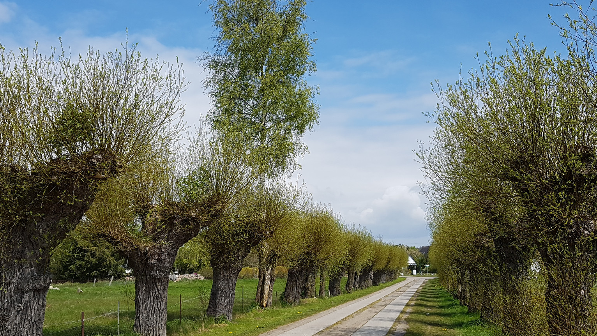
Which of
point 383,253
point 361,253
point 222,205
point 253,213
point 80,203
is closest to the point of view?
point 80,203

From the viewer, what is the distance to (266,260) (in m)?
26.3

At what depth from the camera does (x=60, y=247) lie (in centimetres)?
1480

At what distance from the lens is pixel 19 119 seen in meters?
10.3

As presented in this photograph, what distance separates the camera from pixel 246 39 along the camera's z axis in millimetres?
23107

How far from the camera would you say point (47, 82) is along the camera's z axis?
35.4 feet

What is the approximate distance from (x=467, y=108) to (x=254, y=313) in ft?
59.8

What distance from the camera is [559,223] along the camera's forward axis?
897 cm

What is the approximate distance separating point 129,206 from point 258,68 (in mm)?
10426

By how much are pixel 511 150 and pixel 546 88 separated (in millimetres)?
1413

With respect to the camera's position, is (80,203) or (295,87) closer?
(80,203)

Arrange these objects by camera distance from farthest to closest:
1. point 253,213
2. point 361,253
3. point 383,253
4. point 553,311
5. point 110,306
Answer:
point 383,253, point 361,253, point 110,306, point 253,213, point 553,311

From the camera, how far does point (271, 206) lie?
22.0m

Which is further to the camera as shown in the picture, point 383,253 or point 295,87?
point 383,253

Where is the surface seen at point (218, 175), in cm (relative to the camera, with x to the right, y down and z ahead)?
(-304, 31, 1761)

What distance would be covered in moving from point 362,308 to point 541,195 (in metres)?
23.7

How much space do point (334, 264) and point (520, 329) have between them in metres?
26.3

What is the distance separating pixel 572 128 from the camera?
28.9 ft

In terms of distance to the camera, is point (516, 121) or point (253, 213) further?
point (253, 213)

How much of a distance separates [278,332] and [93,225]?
8242mm

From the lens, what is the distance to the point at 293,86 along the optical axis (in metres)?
23.4

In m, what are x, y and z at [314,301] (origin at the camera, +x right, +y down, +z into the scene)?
(1.25, 10.48, 36.51)

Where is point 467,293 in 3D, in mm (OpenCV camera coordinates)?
(11672, 8677, 32413)
